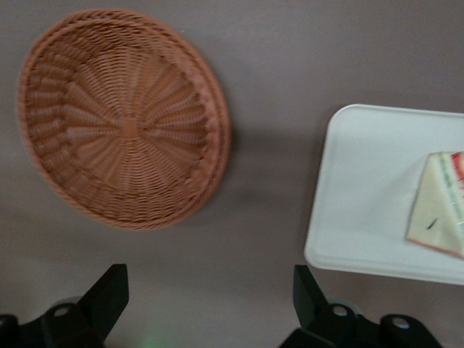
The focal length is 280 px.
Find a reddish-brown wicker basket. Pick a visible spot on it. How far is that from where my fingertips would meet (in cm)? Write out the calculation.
Where the fingertips would meet: pixel (213, 267), depth ≈ 16.3 cm
Reddish-brown wicker basket: pixel (123, 109), depth ≈ 40.6 cm
Ahead = object depth - fingertip depth = 40.6 - 16.3 = 24.3 cm
Right of the fingertips ≈ -14.8 cm
Down from the fingertips ≈ -15.2 cm
Total distance = √(ahead² + right² + down²) = √(24.3² + (-14.8)² + (-15.2)²) = 32.3 cm
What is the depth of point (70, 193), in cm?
42.1
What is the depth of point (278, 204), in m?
0.448
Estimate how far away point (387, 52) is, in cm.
36.3
